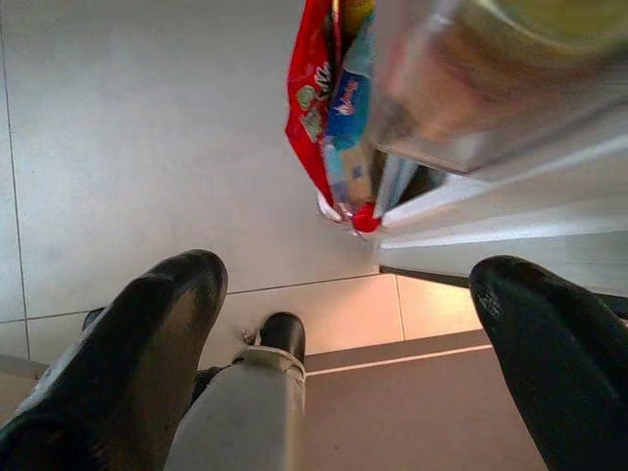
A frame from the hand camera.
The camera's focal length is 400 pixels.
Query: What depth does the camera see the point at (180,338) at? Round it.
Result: 0.08 m
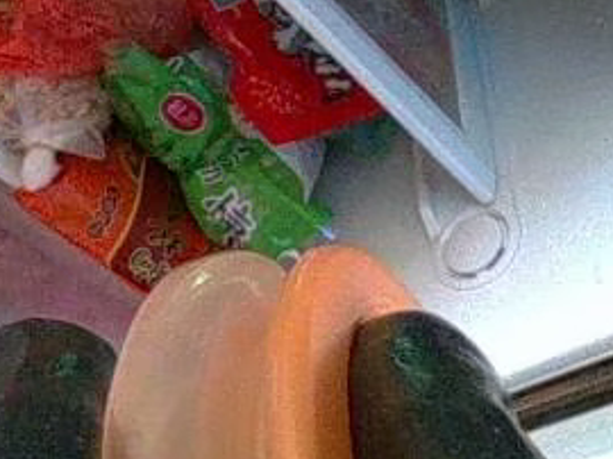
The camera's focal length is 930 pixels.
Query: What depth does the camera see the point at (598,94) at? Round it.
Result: 0.54 m
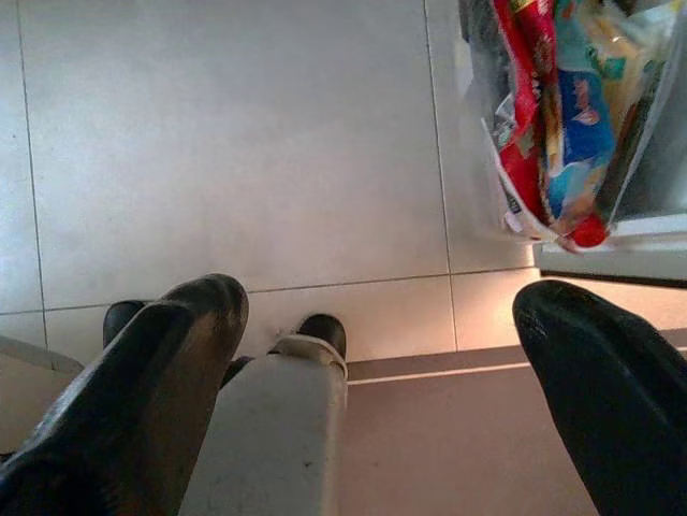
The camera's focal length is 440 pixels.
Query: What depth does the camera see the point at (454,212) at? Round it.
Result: 0.62 m
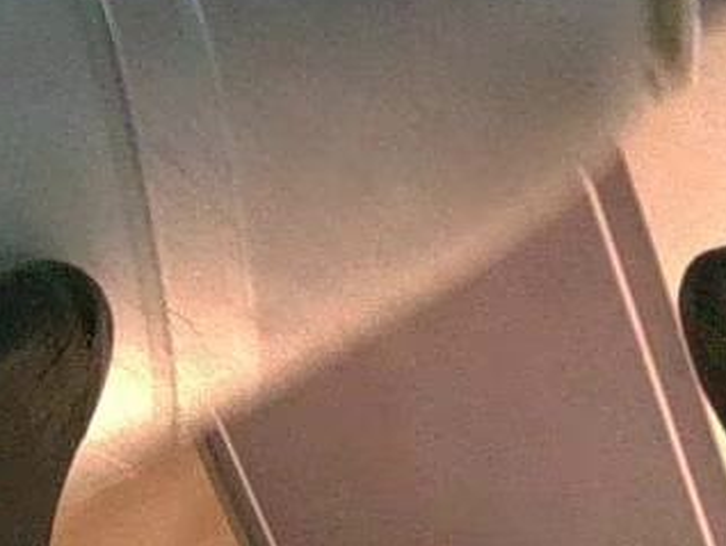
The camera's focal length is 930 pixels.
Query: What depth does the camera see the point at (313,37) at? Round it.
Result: 0.13 m
